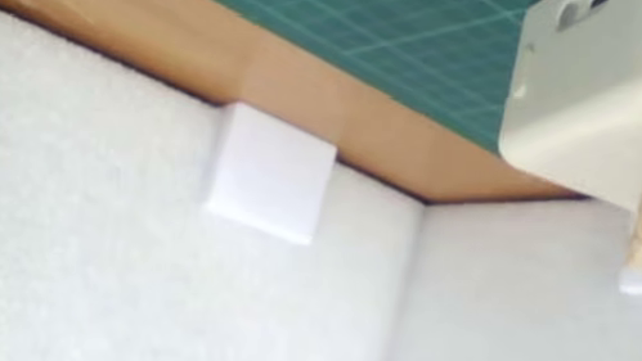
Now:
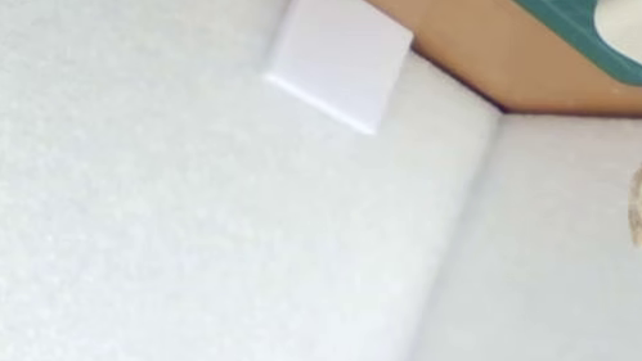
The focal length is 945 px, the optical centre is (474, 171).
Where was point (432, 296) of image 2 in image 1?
out of view
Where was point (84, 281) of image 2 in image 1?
out of view
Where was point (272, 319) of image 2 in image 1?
out of view
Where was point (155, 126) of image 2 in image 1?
[106, 268]
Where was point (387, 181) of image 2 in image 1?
[327, 285]
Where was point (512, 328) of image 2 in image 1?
out of view
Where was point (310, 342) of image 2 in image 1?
out of view
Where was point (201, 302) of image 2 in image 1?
out of view
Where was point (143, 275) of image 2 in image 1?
out of view
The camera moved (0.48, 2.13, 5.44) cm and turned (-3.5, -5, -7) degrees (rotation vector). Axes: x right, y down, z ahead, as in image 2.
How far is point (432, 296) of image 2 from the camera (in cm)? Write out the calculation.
Same point in image 1: out of view, so can't triangulate
Estimated depth ≈ 61.2 cm
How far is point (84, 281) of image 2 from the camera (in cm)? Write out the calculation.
Same point in image 1: out of view, so can't triangulate
Estimated depth ≈ 47.2 cm
